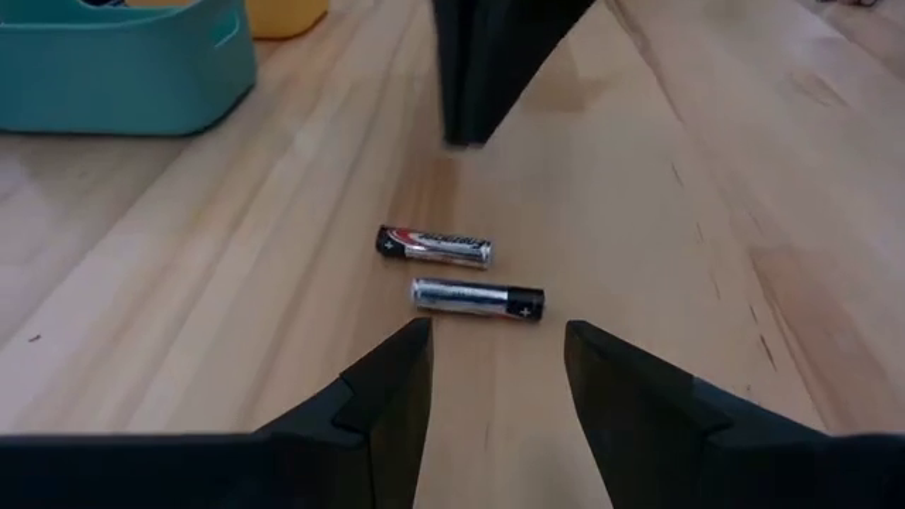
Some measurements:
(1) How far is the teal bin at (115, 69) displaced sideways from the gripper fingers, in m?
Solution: Left 0.170 meters
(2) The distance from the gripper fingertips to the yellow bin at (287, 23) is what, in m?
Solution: Roughly 0.324 meters
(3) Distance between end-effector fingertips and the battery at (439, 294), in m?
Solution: Roughly 0.044 meters
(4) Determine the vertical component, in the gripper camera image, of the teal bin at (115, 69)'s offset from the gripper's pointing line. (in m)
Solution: Up 0.066 meters
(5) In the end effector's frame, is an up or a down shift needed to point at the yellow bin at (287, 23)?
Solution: Up
